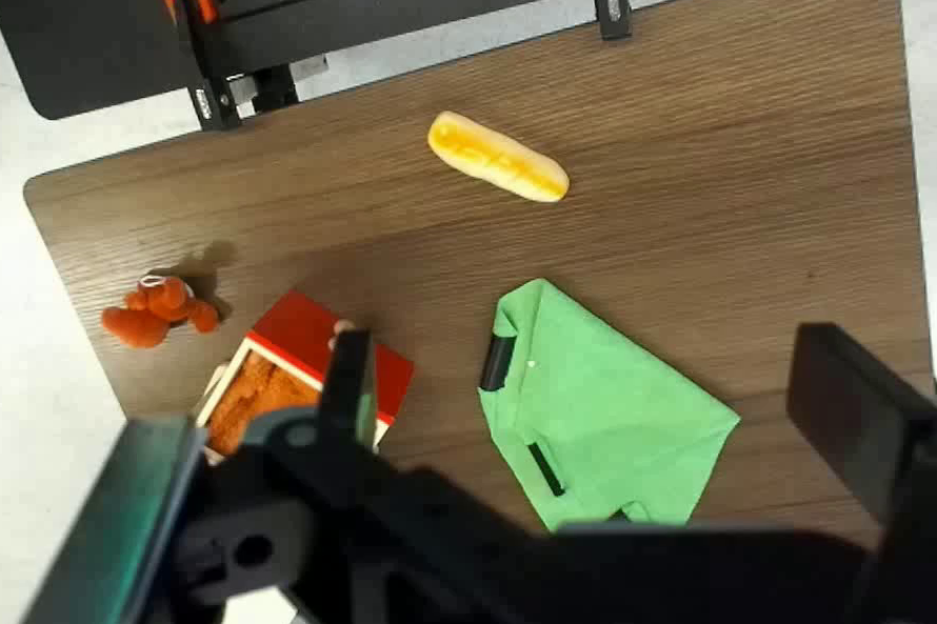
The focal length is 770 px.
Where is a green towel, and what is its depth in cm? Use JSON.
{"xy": [615, 404], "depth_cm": 56.8}
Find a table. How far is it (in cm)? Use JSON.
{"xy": [730, 152], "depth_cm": 50.3}
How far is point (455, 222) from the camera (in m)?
0.556
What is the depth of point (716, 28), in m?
0.480
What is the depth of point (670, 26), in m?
0.485
